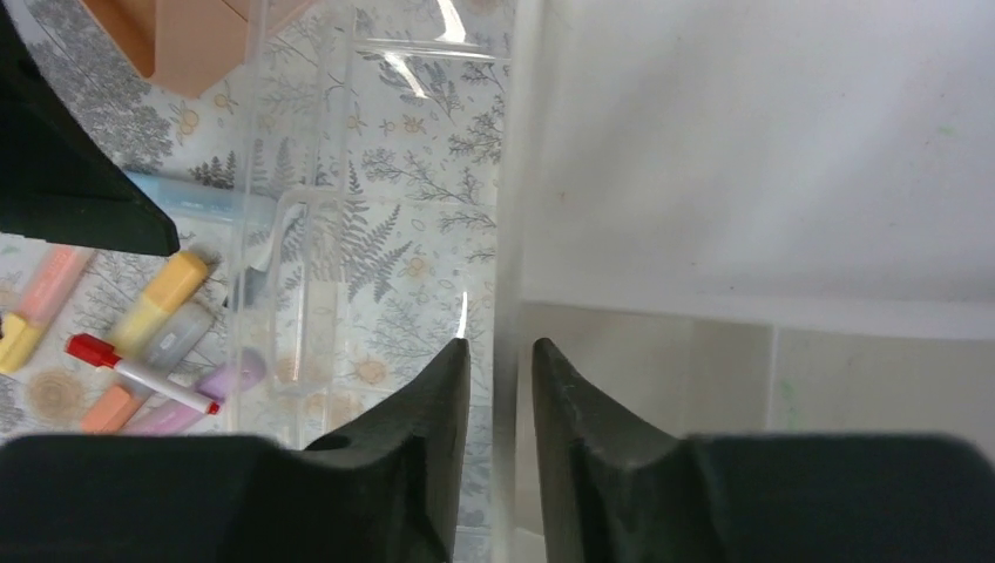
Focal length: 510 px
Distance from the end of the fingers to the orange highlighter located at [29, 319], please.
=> Measured from the fingertips, the orange highlighter located at [29, 319] is 37.2 cm away.
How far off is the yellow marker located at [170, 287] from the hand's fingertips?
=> Distance from the claw tips to the yellow marker located at [170, 287] is estimated at 29.0 cm.
